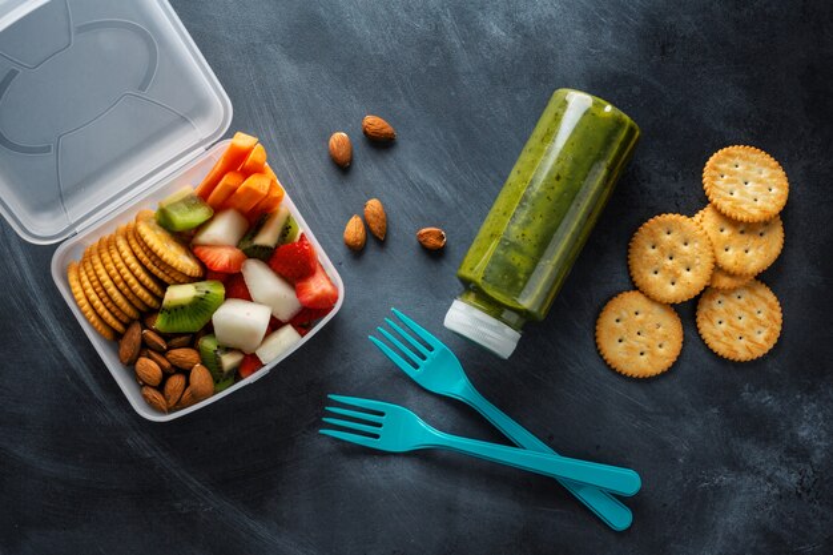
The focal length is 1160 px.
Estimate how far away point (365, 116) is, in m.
0.644
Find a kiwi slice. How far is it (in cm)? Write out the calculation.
Position in the image: (189, 306)
Opposite edges: (156, 326), (222, 285)
Span in pixels = sqrt((222 - 156)^2 + (326 - 285)^2) = 78 px
True span ≈ 4.0 cm
Depth = focal length * true span / span in pixels = 1160 * 4.0 / 78 = 59.5 cm
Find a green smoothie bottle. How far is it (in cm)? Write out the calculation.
Position in the image: (540, 217)
Opposite edges: (477, 340), (604, 103)
Span in pixels = sqrt((604 - 477)^2 + (340 - 103)^2) = 269 px
True span ≈ 13.9 cm
Depth = focal length * true span / span in pixels = 1160 * 13.9 / 269 = 59.9 cm
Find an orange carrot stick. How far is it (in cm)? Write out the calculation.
Position in the image: (226, 163)
Opposite edges: (198, 194), (250, 136)
Span in pixels = sqrt((250 - 198)^2 + (194 - 136)^2) = 78 px
True span ≈ 4.0 cm
Depth = focal length * true span / span in pixels = 1160 * 4.0 / 78 = 59.5 cm
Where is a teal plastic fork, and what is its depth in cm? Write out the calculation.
Position in the image: (423, 435)
Opposite edges: (325, 417), (639, 486)
Span in pixels = sqrt((639 - 325)^2 + (486 - 417)^2) = 321 px
True span ≈ 17.5 cm
Depth = focal length * true span / span in pixels = 1160 * 17.5 / 321 = 63.2 cm
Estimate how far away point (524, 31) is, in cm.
64.3
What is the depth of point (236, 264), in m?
0.603
